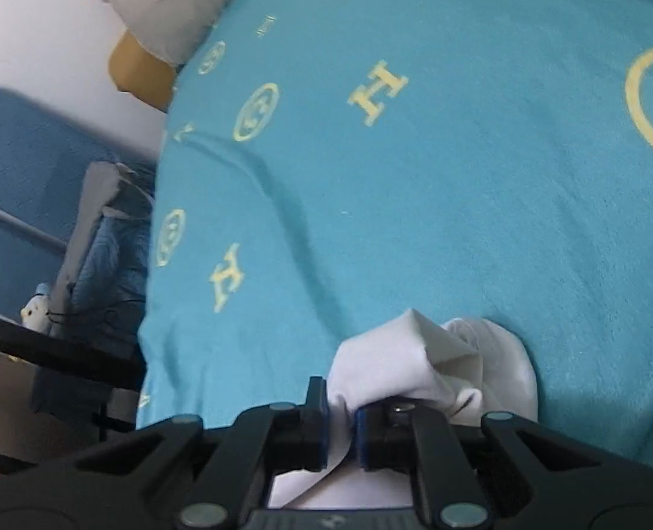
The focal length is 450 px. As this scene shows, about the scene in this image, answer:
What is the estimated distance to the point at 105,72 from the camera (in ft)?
3.383

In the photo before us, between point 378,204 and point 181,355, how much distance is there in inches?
9.00

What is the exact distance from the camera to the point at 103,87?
1.060 meters

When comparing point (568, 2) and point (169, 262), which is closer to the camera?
point (568, 2)

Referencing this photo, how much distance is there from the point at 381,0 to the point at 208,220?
0.895 ft

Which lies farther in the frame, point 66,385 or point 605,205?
point 66,385

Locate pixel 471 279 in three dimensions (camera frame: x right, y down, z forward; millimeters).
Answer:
(62, 6, 184)

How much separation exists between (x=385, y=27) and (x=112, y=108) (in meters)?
1.053

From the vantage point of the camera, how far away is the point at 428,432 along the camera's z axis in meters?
0.085

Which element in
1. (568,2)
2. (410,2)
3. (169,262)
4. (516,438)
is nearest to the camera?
(516,438)

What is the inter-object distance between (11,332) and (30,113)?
69.7cm

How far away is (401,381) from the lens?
112 mm

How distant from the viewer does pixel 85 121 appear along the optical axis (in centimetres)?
111.5

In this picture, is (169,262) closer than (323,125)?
No

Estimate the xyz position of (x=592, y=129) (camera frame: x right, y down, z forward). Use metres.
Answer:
(0.116, -0.061, 0.164)

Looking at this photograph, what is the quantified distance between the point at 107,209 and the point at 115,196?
44 millimetres

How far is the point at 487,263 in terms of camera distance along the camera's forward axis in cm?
18.0

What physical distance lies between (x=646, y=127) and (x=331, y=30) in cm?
33.4

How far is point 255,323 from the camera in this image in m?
0.301

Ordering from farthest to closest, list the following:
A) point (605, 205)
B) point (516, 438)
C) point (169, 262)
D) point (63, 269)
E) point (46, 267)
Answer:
1. point (46, 267)
2. point (63, 269)
3. point (169, 262)
4. point (605, 205)
5. point (516, 438)

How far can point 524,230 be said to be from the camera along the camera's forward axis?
6.78 inches

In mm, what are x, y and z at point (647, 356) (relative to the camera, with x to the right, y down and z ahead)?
(106, 29, 116)

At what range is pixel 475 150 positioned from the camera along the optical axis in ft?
0.687
